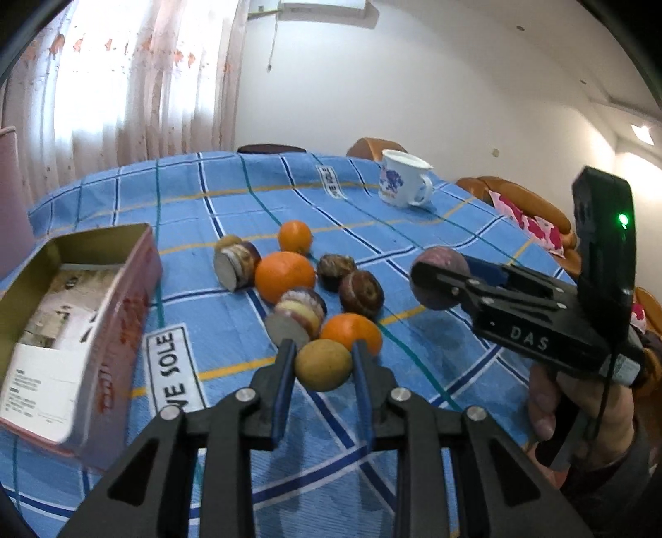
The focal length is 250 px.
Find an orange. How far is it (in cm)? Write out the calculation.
Pixel: (281, 271)
Endpoints: (255, 286), (310, 263)
Size in pixels = √((310 − 255)² + (286 − 263)²) = 60 px
Actual size ≈ 4.5 cm
Depth = focal length × actual size ÷ size in pixels = 250 × 4.5 ÷ 60 = 18.8 cm
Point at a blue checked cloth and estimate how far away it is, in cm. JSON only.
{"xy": [320, 486], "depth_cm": 9.3}
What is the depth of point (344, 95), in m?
1.95
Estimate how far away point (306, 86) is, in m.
1.89
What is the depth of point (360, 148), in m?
1.52
